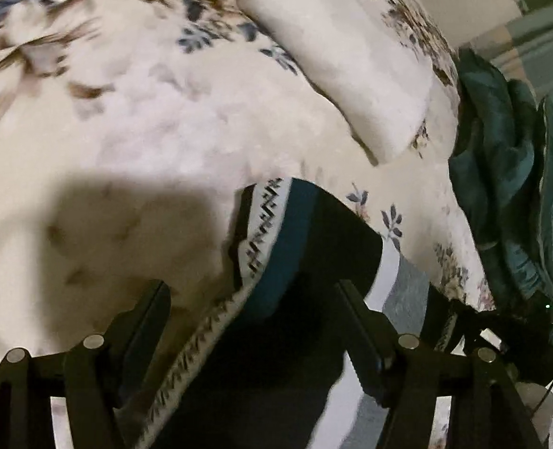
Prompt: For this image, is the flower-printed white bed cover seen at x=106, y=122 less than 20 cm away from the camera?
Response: yes

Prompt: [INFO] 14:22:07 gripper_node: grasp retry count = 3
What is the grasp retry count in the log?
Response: The grasp retry count is 3.

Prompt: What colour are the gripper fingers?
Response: Black

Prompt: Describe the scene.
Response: A dark piece of fabric with pale bands and a patterned trim lies on a light, flower-printed cloth. Black gripper fingers reach in from the bottom, with part of another dark device at the right edge. A plain white shape is at the top, and dark green fabric is bunched at the upper right.

